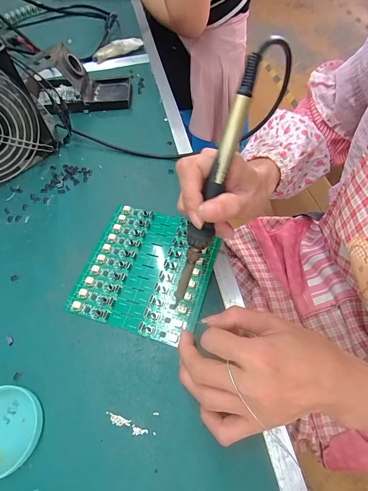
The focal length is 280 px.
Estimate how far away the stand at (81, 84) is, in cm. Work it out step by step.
Endpoints: (31, 59), (129, 108)
Physical size ≈ 17.3 cm
Size in the image = sqrt((129 - 31)^2 + (108 - 59)^2) = 110 px
Depth = focal length * physical size / size in the image = 280 * 17.3 / 110 = 44.0 cm
